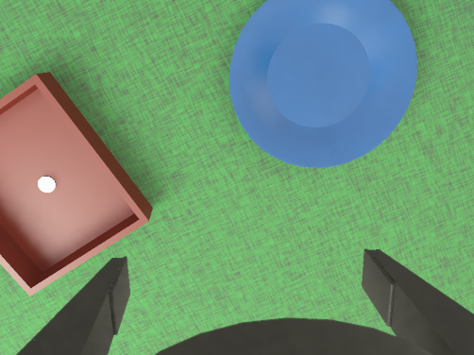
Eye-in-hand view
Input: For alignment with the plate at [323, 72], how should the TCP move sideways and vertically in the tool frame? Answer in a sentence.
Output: In the wrist camera view, aligning the jaws with the plate takes a move of 111 mm right and 50 mm up.
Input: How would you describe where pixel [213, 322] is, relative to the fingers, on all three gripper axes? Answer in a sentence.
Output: Expressed in the hand's own frame, the displacement to pixel [213, 322] is 7 mm left, 266 mm down and 280 mm forward.
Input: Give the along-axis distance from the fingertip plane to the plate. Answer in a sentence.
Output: The along-axis distance from the fingertips to the plate works out to 280 mm.
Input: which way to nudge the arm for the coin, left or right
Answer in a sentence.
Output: With respect to the fingers, the coin is located on the left.
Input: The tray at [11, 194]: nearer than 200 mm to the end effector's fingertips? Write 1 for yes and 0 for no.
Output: 0
